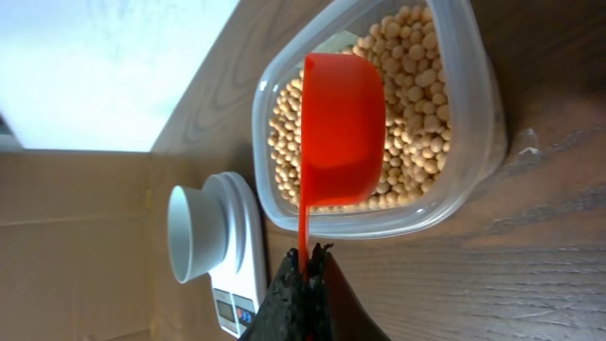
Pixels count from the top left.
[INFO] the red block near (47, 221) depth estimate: not visible
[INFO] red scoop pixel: (343, 128)
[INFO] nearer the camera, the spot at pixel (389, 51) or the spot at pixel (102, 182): the spot at pixel (389, 51)
